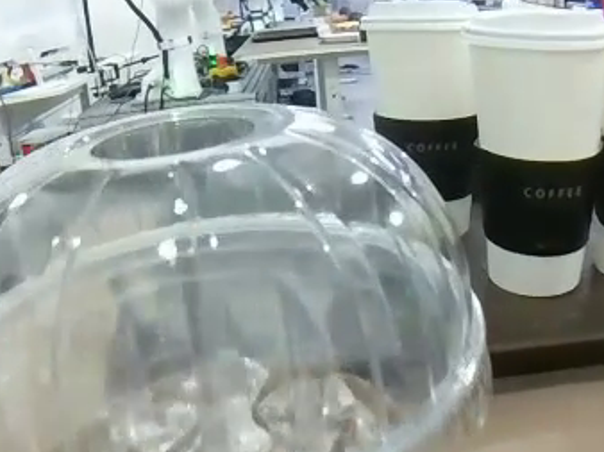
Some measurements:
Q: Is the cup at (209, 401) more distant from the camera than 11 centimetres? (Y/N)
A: N
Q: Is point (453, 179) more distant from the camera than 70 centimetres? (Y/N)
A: N
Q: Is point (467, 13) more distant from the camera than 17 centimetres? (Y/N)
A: Y
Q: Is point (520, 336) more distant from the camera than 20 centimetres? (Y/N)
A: Y
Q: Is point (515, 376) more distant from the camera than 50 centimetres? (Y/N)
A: N
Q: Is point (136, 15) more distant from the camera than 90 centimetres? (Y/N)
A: Y
